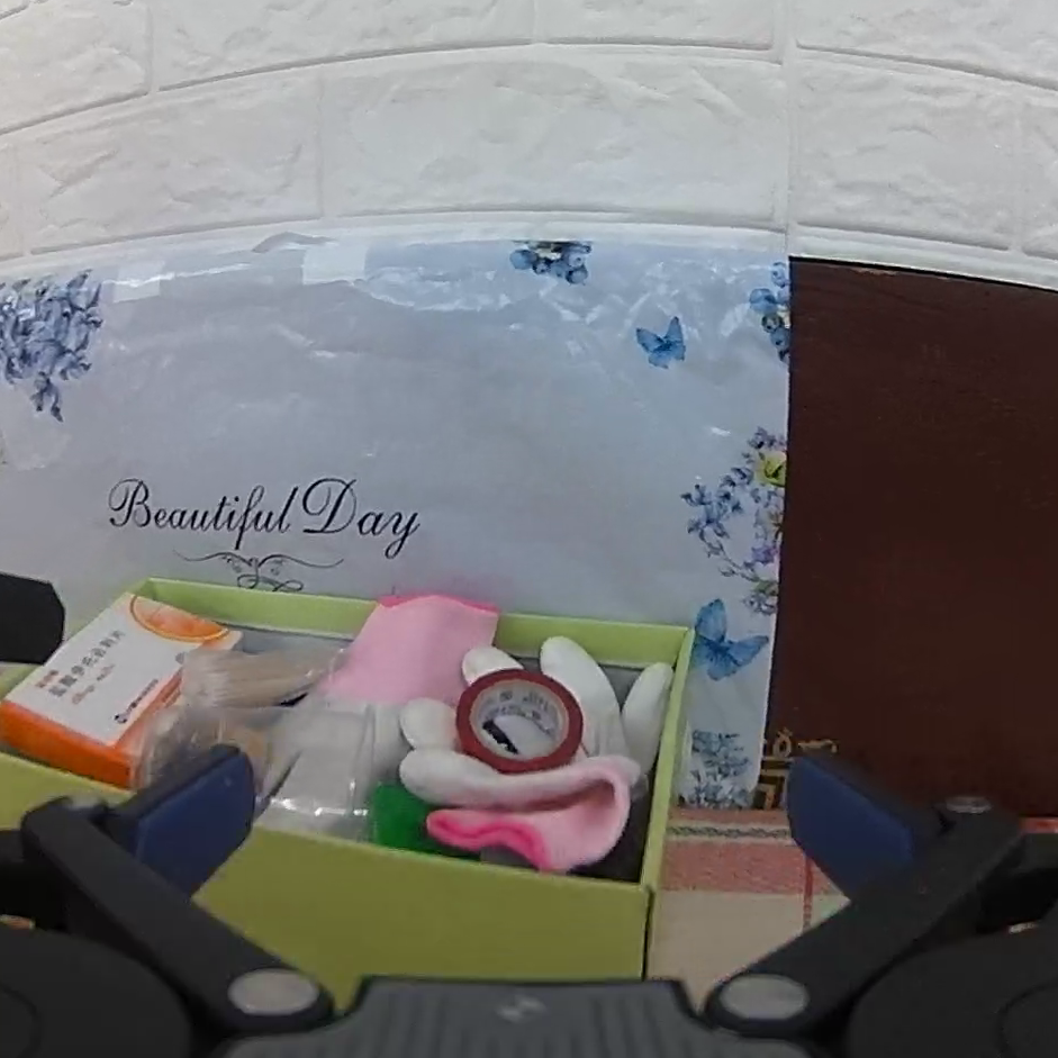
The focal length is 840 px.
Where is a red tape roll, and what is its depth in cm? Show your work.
Position in the image: (512, 696)
Edge pixels: (455, 721), (582, 721)
Span in the image = 582 - 455 = 127 px
Physical span ≈ 4.6 cm
Distance = focal length · physical span / span in the image = 840 · 4.6 / 127 = 30.4 cm
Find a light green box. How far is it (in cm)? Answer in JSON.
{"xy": [343, 910], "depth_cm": 23.5}
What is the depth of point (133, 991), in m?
0.053
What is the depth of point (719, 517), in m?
0.333
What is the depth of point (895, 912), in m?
0.067
